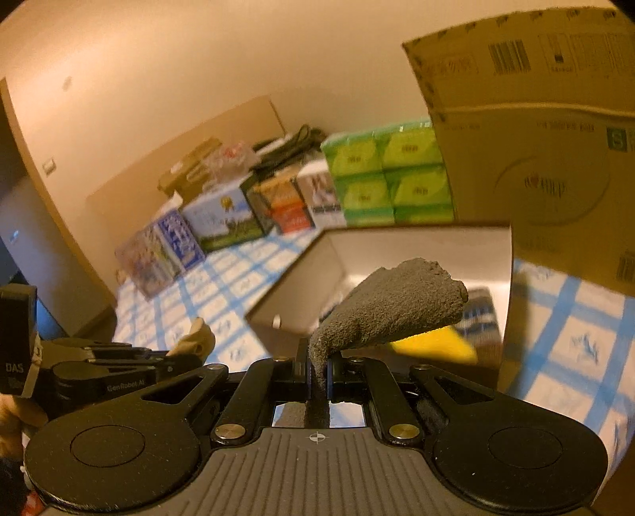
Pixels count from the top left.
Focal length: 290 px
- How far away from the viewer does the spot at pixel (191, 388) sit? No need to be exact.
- 3in
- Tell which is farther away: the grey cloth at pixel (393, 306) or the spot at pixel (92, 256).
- the spot at pixel (92, 256)
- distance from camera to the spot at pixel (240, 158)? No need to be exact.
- 54in
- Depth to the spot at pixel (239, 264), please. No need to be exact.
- 35in
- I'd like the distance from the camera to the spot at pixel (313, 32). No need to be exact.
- 43in
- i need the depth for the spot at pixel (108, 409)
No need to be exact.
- 2in
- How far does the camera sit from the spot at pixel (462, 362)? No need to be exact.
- 9in
